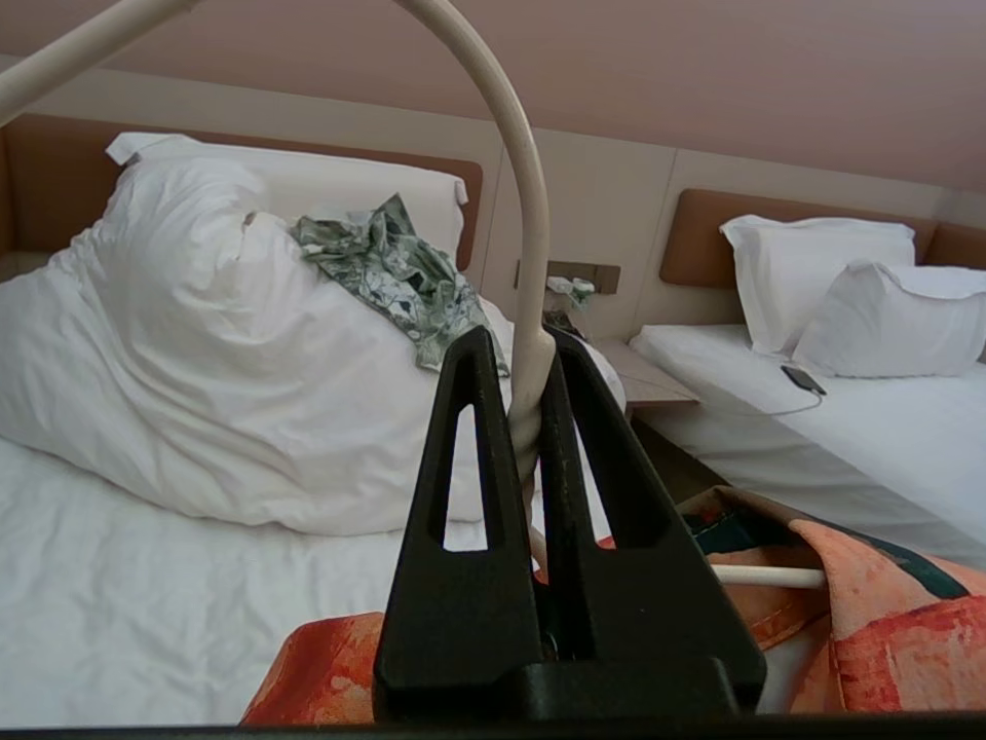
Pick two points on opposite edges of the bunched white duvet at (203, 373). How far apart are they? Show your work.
Real size ≈ 45.0 cm
Opposite edges: (148, 500), (273, 215)
Size in pixels = √((273 − 148)² + (500 − 215)²) = 311 px
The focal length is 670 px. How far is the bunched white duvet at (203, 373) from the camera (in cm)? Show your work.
Depth = focal length × real size / size in pixels = 670 × 45.0 / 311 = 96.9 cm
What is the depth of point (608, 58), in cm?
179.8
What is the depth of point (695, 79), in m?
1.90
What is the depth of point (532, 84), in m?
1.76
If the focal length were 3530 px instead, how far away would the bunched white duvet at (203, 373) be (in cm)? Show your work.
Depth = focal length × real size / size in pixels = 3530 × 45.0 / 311 = 510.8 cm
